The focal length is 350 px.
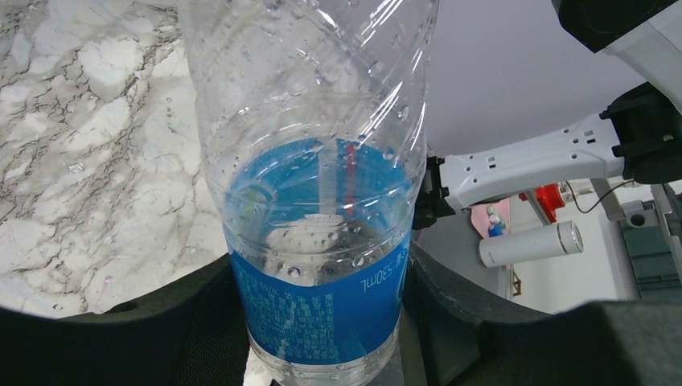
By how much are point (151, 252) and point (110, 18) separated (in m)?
0.249

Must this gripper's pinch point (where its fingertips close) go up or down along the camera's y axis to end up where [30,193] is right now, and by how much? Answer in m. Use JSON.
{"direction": "up", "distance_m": 0.022}

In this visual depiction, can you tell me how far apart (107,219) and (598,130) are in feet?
1.630

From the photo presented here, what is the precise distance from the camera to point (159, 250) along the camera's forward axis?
32.9 centimetres

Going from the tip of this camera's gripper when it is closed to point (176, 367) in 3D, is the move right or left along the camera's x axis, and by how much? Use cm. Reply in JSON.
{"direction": "left", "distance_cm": 2.6}

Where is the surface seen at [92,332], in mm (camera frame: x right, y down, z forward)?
(-33, 18, 46)

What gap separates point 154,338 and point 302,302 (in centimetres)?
3.4

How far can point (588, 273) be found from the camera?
2179 millimetres

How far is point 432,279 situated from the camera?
0.093 metres

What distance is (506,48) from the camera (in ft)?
2.065

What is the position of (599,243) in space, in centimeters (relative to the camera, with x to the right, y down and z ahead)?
(163.3, 29.3, 220.6)

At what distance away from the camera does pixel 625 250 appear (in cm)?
219.5

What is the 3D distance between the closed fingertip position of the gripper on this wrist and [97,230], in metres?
0.253

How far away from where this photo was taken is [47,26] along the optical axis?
0.315 m

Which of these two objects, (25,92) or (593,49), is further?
(25,92)

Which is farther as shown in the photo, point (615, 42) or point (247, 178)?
point (615, 42)

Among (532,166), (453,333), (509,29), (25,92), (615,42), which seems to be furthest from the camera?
(509,29)

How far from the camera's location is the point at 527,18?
586mm

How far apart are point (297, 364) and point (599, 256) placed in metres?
2.666

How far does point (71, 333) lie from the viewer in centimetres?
4.3

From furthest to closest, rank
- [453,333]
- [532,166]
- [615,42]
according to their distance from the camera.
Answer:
1. [532,166]
2. [615,42]
3. [453,333]

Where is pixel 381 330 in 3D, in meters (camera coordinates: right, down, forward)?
(0.011, 0.038, 0.100)

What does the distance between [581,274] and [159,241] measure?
2557mm

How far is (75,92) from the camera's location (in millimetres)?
315

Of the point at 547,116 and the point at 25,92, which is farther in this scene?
the point at 547,116

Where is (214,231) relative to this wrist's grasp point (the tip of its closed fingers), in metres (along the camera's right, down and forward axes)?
(-0.133, 0.018, 0.226)

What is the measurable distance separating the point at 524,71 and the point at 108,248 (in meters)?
0.703
